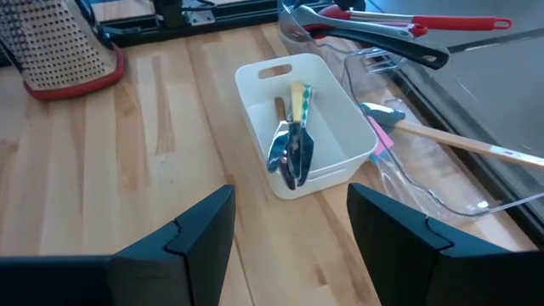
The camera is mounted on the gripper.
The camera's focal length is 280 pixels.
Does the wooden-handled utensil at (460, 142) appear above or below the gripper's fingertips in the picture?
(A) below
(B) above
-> B
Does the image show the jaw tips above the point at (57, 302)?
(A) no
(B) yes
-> B
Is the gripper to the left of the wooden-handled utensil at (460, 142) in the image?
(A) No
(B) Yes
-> B
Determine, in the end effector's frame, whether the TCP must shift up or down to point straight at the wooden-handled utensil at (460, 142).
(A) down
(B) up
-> A
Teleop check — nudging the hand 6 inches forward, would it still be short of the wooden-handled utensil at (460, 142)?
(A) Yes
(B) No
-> A
